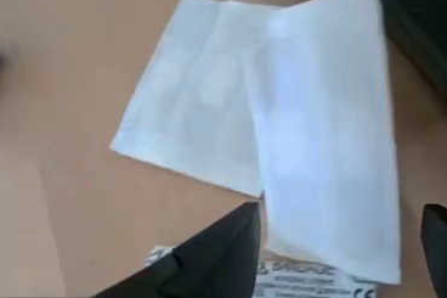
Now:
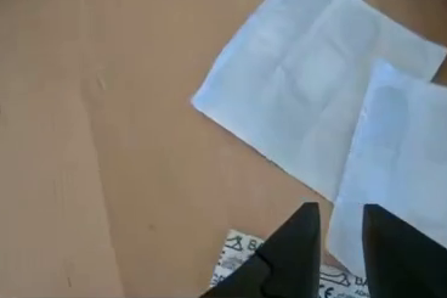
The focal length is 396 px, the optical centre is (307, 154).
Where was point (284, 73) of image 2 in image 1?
[187, 94]
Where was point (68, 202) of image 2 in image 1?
[34, 261]
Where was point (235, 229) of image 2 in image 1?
[159, 244]
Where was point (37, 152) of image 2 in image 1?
[10, 227]
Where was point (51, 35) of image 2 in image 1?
[15, 132]
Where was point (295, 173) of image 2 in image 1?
[207, 180]
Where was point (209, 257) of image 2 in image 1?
hidden
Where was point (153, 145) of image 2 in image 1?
[91, 193]
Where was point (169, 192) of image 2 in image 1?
[106, 230]
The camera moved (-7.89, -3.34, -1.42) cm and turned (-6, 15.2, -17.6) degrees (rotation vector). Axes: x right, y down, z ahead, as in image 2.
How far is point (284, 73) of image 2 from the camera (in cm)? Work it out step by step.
Match in image 1: (187, 94)
Lens distortion: small
Without the rotation = (187, 94) rotated by (6, -15.2, 17.6) degrees = (91, -16)
Shift in x = 91 - 284 = -193 px
Pixels from centre = 91 - 307 = -216 px
Depth = (focal length * move right - pixels from centre * move ahead) / shift = (396 * (-7.89) - (-216) * (-1.42)) / (-193) = (-3124.44 - 306.72) / (-193) = -3431.16 / (-193) = 17.8 cm
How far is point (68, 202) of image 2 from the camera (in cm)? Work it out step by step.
Match in image 1: (34, 261)
Lens distortion: small
Without the rotation = (34, 261) rotated by (6, -15.2, 17.6) degrees = (-175, 113)
Shift in x = -175 - 68 = -243 px
Pixels from centre = -175 - 307 = -482 px
Depth = (focal length * move right - pixels from centre * move ahead) / shift = (396 * (-7.89) - (-482) * (-1.42)) / (-243) = (-3124.44 - 684.44) / (-243) = -3808.88 / (-243) = 15.7 cm
